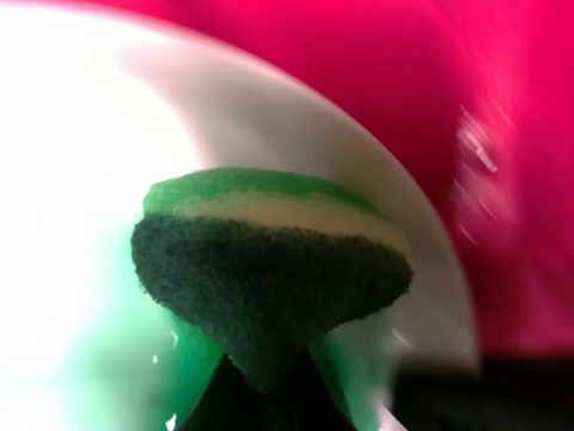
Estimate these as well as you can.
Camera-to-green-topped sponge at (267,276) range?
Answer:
I'd say 79mm.
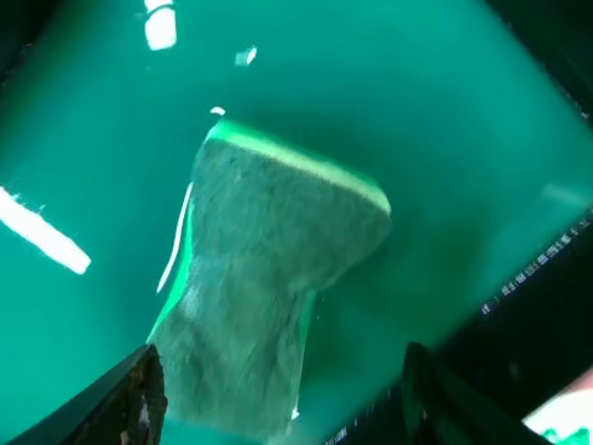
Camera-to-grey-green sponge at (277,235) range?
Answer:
I'd say 113mm.
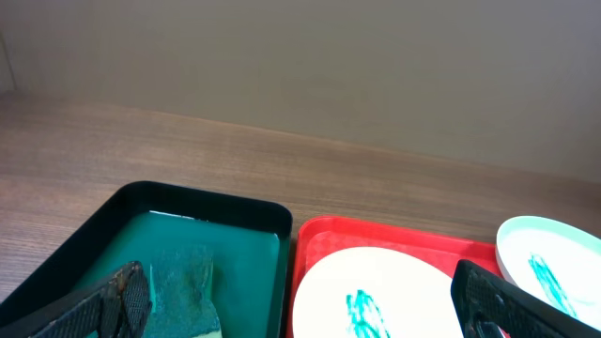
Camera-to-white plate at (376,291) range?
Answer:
I'd say 306mm.
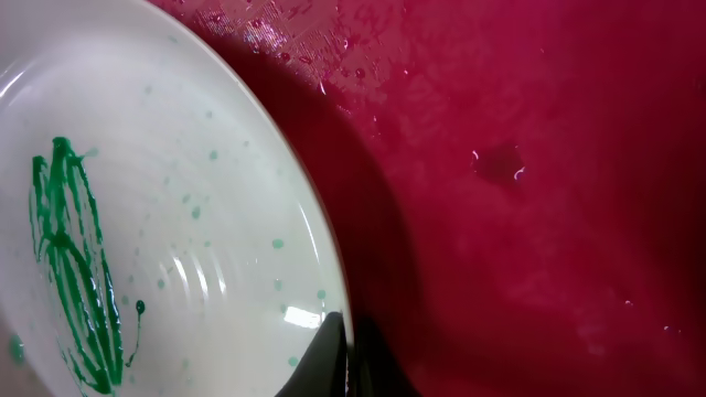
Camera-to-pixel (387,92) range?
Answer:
I'd say 87mm.
